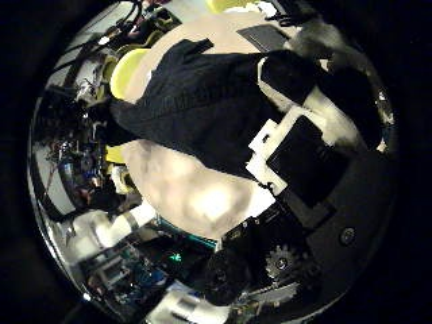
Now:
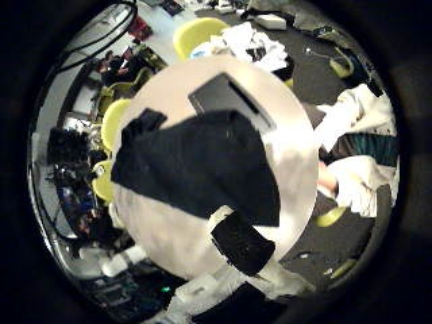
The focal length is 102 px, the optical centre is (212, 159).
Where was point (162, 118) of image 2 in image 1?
[208, 44]
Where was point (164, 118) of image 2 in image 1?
[209, 44]
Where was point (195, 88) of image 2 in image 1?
[242, 28]
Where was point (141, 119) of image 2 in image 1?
[175, 48]
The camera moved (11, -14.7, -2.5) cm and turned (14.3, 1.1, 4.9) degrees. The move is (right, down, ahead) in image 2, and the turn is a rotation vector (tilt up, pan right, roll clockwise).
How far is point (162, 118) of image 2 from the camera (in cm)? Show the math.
In image 1: (208, 44)
Lens distortion: too large to triangulate
Depth by eye ≈ 29.4 cm
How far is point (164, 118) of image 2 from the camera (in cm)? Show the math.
In image 1: (209, 44)
Lens distortion: too large to triangulate
Depth by eye ≈ 29.4 cm
